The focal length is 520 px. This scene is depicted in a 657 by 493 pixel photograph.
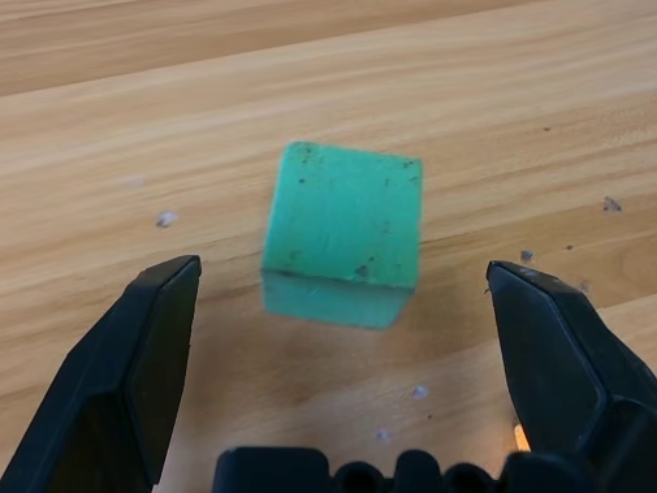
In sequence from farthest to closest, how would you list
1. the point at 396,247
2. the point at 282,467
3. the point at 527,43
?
the point at 527,43 → the point at 396,247 → the point at 282,467

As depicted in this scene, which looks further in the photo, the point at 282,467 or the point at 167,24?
the point at 167,24

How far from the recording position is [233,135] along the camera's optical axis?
7.40 inches

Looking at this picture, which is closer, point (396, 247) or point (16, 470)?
point (16, 470)

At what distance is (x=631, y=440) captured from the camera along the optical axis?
0.077 meters

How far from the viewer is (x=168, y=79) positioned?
7.74 inches

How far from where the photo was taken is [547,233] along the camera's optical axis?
0.180 metres

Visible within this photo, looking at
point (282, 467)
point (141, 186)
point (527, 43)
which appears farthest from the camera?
point (527, 43)

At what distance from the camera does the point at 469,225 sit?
0.179m

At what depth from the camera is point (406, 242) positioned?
4.96 inches

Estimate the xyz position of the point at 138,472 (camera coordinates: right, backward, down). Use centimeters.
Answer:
(-3.1, -8.2, 3.7)

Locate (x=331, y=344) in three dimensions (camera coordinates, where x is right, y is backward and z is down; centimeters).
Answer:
(0.1, -15.9, 3.0)

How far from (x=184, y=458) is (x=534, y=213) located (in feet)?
0.459

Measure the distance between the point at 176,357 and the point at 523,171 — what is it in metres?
0.145

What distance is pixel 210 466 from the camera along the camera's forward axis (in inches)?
5.60

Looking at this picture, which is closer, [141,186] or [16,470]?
[16,470]

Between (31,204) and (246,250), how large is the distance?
7.6cm

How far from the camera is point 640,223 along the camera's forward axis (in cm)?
18.4

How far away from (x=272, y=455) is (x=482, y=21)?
21.2 cm

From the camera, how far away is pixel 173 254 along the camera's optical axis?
16.7 cm

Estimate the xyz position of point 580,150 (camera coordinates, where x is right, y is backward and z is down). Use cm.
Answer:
(9.5, -19.6, -3.6)

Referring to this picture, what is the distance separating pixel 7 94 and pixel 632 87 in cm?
24.6

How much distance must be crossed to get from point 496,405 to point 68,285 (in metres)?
0.138
